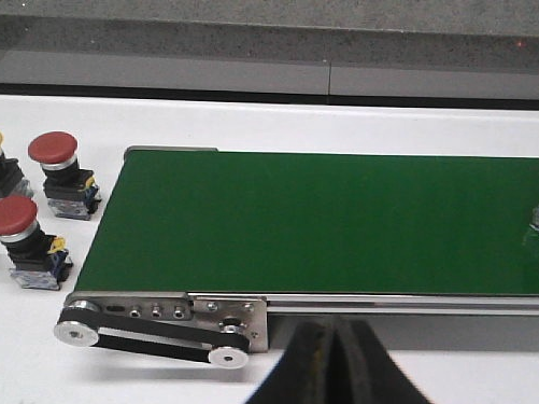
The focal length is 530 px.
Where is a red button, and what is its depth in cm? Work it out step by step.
Location: (53, 148)
Edge pixels: (28, 148), (75, 148)
Apparent span = 75 − 28 = 47 px
Real span ≈ 3.7 cm
Distance = focal length × real span ÷ apparent span = 530 × 3.7 ÷ 47 = 41.7 cm
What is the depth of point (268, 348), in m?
0.401
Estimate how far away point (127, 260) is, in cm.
36.6
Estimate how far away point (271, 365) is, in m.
0.406
